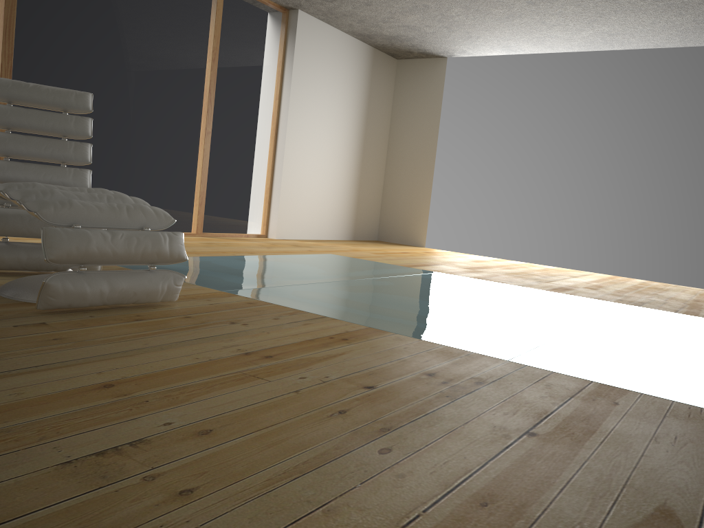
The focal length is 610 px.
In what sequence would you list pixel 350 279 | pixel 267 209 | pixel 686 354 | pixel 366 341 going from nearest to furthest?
pixel 366 341 → pixel 686 354 → pixel 350 279 → pixel 267 209

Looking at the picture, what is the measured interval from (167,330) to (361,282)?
6.16 feet

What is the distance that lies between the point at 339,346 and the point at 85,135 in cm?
227

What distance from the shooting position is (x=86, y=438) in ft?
3.80

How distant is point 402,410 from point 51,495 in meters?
0.82

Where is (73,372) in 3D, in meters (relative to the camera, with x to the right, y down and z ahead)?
(-0.70, 0.32, 1.53)

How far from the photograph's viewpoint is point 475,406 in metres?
1.61

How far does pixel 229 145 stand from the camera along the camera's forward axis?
608 cm

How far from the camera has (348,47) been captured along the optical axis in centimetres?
725

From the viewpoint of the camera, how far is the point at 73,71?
4.65 m

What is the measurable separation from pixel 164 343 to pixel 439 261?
4.39 metres

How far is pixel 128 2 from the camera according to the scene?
4955 millimetres

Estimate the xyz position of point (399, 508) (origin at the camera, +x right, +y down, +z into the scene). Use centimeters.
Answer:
(8, 44, 102)

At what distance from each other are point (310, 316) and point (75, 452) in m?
1.51

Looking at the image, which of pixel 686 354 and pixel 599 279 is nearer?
pixel 686 354

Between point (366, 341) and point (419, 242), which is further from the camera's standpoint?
point (419, 242)

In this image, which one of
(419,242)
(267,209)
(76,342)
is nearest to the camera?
(76,342)

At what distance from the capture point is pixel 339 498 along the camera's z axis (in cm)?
103

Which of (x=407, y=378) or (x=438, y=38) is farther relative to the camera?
(x=438, y=38)

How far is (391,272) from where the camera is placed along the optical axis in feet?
15.0

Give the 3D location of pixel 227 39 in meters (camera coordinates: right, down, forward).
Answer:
(-1.20, -1.99, 5.87)

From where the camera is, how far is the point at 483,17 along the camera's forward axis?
6.05 m

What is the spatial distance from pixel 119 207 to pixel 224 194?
378 cm
